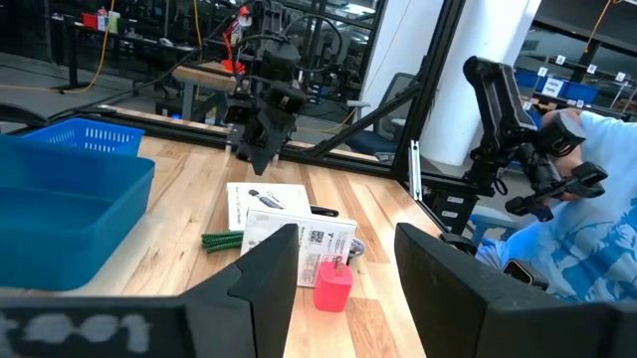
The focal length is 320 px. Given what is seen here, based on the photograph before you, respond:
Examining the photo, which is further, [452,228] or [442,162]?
[442,162]

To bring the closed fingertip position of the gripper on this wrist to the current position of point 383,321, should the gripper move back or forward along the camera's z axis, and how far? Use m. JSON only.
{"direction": "forward", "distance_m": 0.234}

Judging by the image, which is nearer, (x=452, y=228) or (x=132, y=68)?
(x=452, y=228)

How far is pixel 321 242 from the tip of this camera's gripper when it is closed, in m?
0.23

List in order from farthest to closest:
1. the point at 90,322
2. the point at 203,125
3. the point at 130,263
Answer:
the point at 203,125 > the point at 130,263 > the point at 90,322

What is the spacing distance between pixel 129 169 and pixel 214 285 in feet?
1.39

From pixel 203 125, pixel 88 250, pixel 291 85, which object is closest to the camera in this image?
pixel 88 250

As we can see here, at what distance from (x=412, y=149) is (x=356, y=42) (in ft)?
13.41

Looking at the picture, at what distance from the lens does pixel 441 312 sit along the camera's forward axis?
0.247ft

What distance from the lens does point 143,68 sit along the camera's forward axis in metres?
4.29

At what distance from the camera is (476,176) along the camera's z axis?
86.9 cm

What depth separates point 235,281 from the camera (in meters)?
0.07

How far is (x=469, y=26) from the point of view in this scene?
13.202ft

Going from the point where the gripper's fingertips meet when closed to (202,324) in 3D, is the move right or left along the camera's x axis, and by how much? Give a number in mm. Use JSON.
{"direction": "left", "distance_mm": 24}

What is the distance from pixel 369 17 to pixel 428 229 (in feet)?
14.43

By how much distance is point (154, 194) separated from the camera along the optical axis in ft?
1.58

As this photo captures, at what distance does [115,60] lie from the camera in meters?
4.25

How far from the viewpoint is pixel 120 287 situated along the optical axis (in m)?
0.30

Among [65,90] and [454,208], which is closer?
[454,208]

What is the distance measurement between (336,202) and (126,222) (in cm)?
35.2

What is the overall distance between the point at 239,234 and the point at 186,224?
0.267 ft

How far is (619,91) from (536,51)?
111.8 centimetres

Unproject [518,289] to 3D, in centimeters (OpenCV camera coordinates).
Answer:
(3.9, 2.1, 6.2)

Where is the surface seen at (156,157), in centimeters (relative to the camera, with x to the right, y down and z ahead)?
(-31.1, -4.7, 61.0)

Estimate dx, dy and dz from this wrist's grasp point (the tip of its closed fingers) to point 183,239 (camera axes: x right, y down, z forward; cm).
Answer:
(-17.9, 5.1, 28.7)

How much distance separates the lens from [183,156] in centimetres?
64.7

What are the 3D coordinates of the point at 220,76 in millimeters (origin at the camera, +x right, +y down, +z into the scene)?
(-616, -654, 1977)
